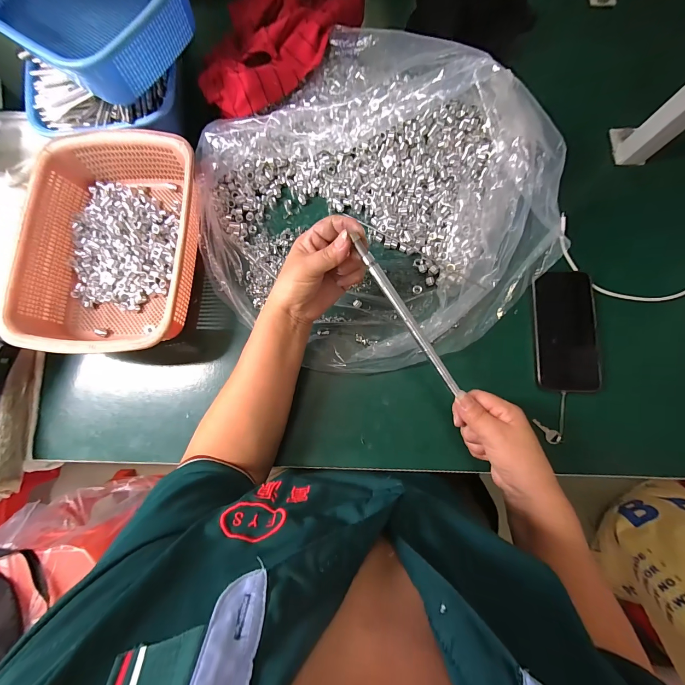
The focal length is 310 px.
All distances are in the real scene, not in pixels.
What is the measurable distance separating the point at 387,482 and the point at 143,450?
0.327 m

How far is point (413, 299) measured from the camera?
0.435 m

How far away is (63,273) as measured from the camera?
1.426 ft

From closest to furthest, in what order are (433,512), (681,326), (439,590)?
(439,590) < (433,512) < (681,326)

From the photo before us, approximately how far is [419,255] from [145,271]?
386mm

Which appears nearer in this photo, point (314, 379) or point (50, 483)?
point (314, 379)

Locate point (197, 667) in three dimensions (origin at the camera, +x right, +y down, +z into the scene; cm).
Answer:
(-6.0, 13.5, 12.9)

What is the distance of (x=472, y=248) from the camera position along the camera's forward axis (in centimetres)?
42.3

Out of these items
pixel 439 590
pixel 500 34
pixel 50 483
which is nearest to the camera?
pixel 439 590

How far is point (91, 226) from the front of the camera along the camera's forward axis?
0.444 metres

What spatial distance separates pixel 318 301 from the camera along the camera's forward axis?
0.356m

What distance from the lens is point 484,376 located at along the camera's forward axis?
1.358 feet

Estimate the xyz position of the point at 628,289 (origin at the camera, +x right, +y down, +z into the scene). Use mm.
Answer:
(387, -72, 421)

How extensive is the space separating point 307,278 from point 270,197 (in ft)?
0.719

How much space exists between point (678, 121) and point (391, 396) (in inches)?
18.79

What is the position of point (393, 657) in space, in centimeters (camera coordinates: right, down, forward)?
(2.6, 16.1, 15.9)

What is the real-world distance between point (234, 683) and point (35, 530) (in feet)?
2.830

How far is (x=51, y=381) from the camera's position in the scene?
0.431 meters

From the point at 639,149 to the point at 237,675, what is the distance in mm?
665

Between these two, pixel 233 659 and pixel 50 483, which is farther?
pixel 50 483

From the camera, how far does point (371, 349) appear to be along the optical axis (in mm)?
418

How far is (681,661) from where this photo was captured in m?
0.671

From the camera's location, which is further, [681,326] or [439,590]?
[681,326]
